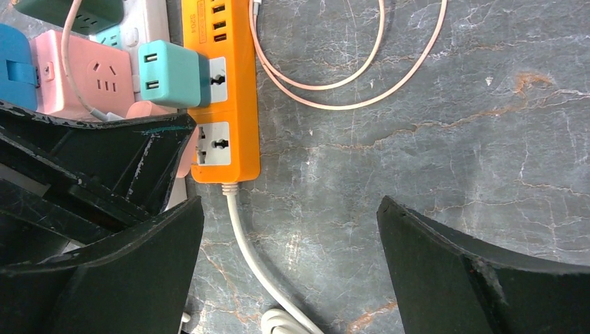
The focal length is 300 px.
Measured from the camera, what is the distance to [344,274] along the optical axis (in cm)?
23.4

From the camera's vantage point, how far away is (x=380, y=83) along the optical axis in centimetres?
21.4

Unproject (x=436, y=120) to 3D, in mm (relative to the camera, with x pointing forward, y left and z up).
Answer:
(202, -96, 32)

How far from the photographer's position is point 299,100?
23.7 cm

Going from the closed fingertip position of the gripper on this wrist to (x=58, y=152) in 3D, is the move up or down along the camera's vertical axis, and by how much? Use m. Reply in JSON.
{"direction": "up", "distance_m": 0.024}

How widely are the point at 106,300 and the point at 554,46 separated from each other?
0.245 metres

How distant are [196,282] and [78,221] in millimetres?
183

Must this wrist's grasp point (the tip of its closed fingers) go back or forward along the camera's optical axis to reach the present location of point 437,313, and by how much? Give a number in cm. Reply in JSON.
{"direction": "back", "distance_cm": 6.1}

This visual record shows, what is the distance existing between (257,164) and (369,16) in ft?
0.456

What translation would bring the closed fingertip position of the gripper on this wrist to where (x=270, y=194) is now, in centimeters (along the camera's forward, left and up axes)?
(10.6, 1.8, -0.6)

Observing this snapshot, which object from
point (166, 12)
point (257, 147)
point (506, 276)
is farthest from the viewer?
point (166, 12)

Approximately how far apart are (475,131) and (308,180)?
121mm

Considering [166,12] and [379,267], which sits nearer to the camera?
[379,267]

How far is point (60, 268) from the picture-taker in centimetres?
6.1

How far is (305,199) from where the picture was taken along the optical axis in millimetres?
243

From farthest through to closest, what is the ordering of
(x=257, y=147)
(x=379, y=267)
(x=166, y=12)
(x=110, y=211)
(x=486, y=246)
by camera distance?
1. (x=166, y=12)
2. (x=257, y=147)
3. (x=379, y=267)
4. (x=110, y=211)
5. (x=486, y=246)

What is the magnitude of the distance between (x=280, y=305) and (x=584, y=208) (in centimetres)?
22.2

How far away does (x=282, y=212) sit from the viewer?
0.252 meters

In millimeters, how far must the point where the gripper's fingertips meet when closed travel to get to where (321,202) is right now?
92

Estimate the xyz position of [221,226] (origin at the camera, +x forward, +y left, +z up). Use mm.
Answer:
(278, 66, -54)

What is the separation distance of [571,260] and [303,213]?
0.173 metres

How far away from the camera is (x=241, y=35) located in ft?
0.764

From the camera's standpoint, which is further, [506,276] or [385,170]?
[385,170]

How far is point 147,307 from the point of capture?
92 mm

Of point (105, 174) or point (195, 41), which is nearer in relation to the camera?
point (105, 174)

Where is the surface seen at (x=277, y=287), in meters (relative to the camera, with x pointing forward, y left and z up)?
(0.259, 0.014, -0.103)

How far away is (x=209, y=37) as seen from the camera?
0.762 feet
